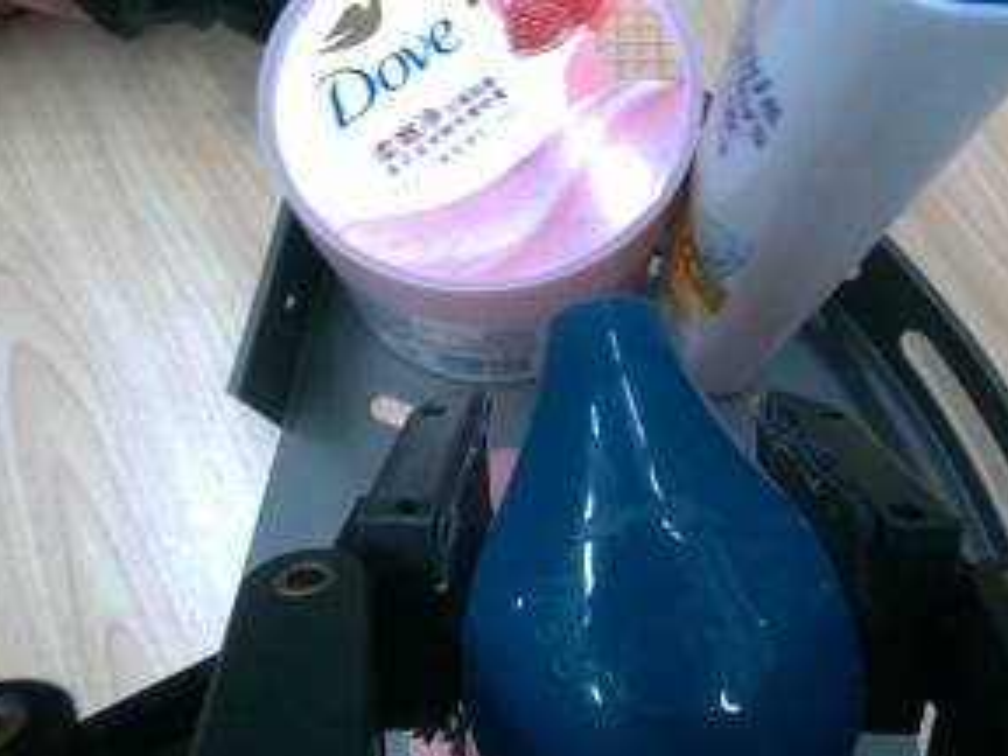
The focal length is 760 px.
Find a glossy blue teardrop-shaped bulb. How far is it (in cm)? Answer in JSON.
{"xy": [656, 614], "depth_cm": 6.9}
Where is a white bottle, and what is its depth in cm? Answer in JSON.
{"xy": [838, 159], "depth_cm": 10.9}
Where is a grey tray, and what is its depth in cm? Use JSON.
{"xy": [285, 474], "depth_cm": 21.4}
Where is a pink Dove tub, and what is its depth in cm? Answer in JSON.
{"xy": [484, 159], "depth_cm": 15.9}
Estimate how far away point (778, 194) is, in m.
0.123
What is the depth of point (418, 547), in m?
0.076
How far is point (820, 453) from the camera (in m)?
0.088
